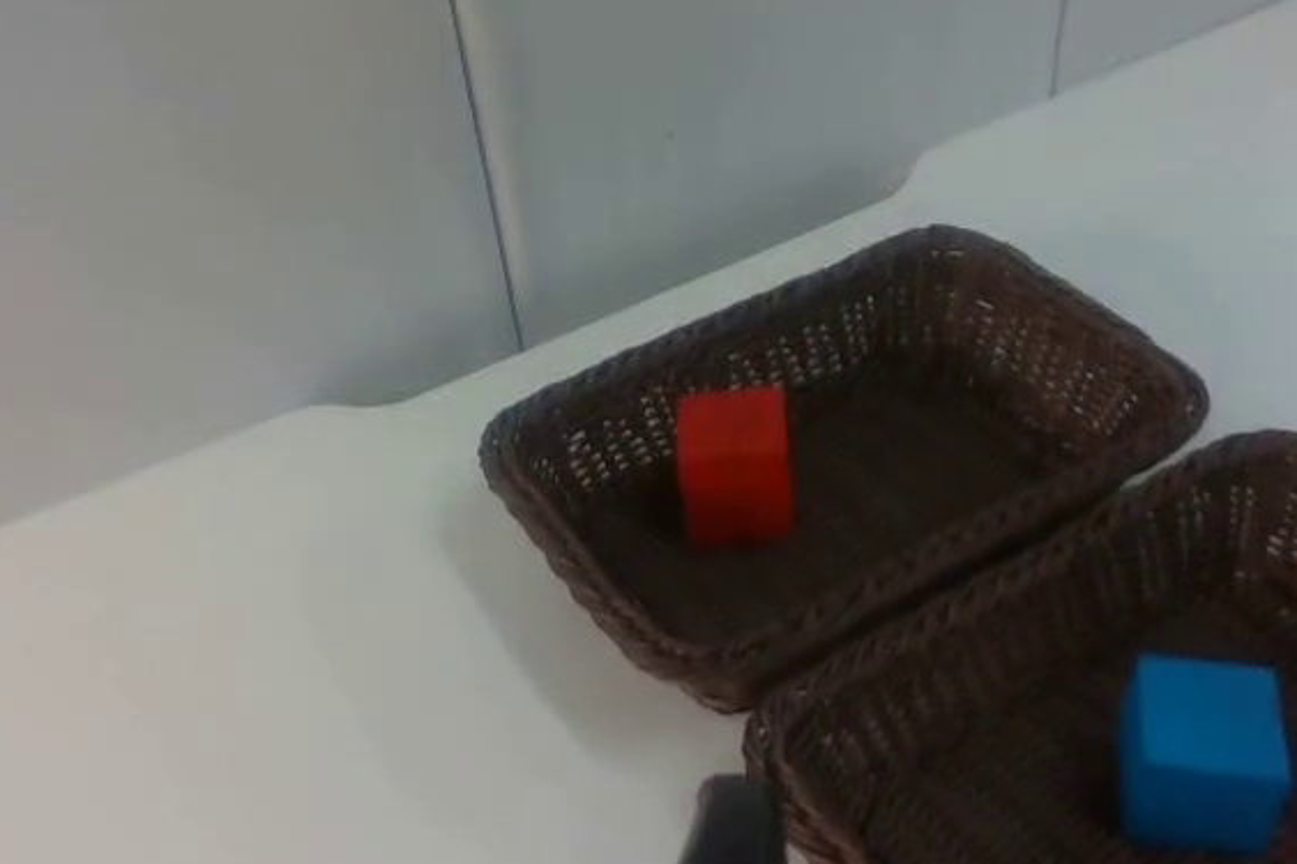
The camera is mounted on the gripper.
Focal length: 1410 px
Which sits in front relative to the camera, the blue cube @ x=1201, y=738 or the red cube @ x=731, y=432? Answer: blue cube
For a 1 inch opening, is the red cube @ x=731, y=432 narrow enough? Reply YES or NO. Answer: NO.
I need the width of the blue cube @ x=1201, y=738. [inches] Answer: 2.3
